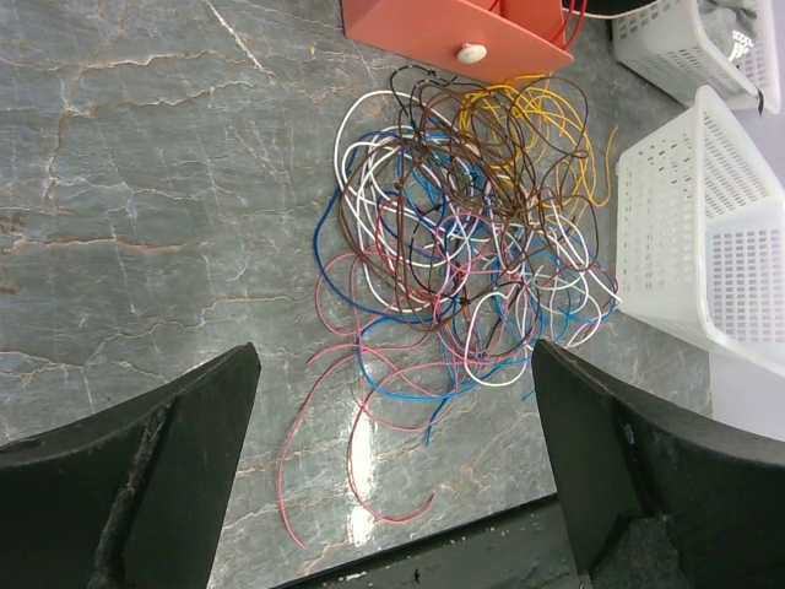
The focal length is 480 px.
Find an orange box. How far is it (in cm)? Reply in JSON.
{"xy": [426, 31], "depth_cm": 32.6}
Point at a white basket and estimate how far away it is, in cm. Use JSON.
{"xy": [702, 196], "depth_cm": 44.4}
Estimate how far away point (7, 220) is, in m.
0.20
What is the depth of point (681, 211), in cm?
45.9
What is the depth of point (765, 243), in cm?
67.6
